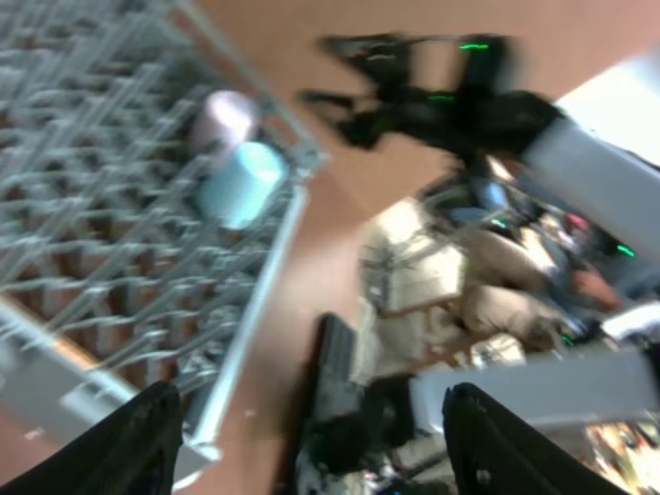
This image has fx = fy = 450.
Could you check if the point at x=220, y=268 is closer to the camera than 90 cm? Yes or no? yes
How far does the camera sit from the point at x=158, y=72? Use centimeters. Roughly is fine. Maybe 60 cm.
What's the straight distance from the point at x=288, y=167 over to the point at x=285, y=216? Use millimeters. roughly 83 mm
